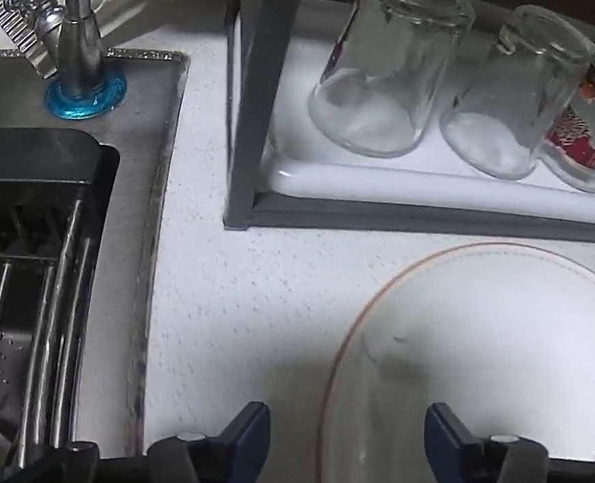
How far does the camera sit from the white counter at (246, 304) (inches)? Approx. 7.9 in
